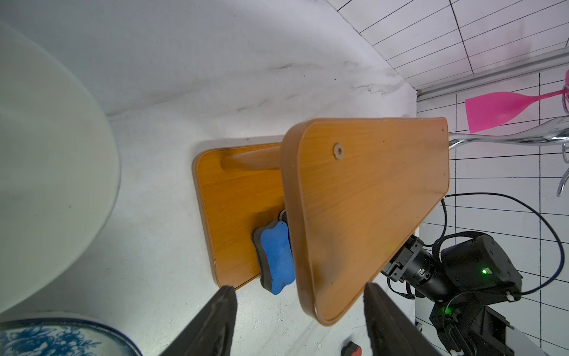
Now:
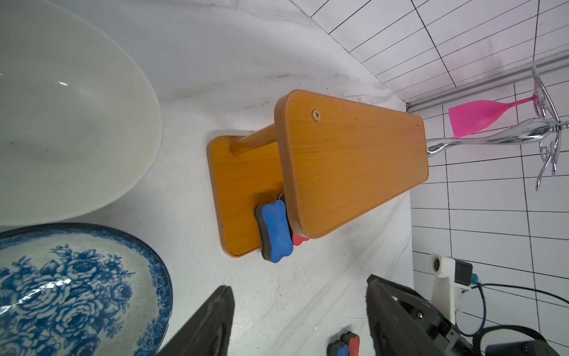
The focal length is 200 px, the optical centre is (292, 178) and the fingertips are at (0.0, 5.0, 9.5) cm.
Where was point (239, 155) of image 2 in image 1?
[232, 172]
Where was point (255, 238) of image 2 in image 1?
[253, 266]
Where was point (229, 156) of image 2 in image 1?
[220, 174]
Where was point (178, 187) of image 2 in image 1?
[156, 219]
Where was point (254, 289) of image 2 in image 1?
[252, 319]
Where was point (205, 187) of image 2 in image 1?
[192, 214]
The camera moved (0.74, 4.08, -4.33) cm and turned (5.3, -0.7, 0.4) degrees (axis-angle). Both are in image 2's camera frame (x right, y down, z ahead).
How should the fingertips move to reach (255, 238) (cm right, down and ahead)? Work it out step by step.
Match in image 1: (253, 266)
Lens distortion: small
With the camera's turn undone = (253, 266) rotated by (-5.3, 0.7, -0.4) degrees = (254, 289)
Parallax in y = 289 - 238 = 51 px
Pixels from centre = 289 - 178 = 111 px
Depth = (focal length * move down - pixels from centre * move ahead) / parallax = (200 * 4.08 - 111 * (-4.33)) / 51 = (816 - (-480.63)) / 51 = 1296.63 / 51 = 25.4 cm
Right of the camera ≈ -4.7 cm
Down from the camera ≈ 7.1 cm
From the fingertips = (right, down, depth) - fingertips = (-4.7, 7.1, 25.4) - (0.0, 5.0, 9.5) = (-4.7, 2.1, 15.9) cm
Would closing now pinch that exact spot? no
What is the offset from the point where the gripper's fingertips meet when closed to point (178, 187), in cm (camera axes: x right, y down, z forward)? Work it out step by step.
Match in image 1: (156, 219)
Lens distortion: small
With the camera's turn undone = (156, 219) rotated by (-5.3, 0.7, -0.4) degrees = (157, 239)
Parallax in y = 239 - 187 = 52 px
Pixels from centre = 239 - 178 = 61 px
Depth = (focal length * move down - pixels from centre * move ahead) / parallax = (200 * 4.08 - 61 * (-4.33)) / 52 = (816 - (-264.13)) / 52 = 1080.13 / 52 = 20.8 cm
Right of the camera = (x - centre x) * depth / focal length = (178 - 292) * 20.8 / 200 = -11.9 cm
Down from the camera = (y - centre y) * depth / focal length = (187 - 178) * 20.8 / 200 = 0.9 cm
From the fingertips = (right, down, depth) - fingertips = (-11.9, 0.9, 20.8) - (0.0, 5.0, 9.5) = (-11.9, -4.1, 11.3) cm
Would closing now pinch that exact spot? no
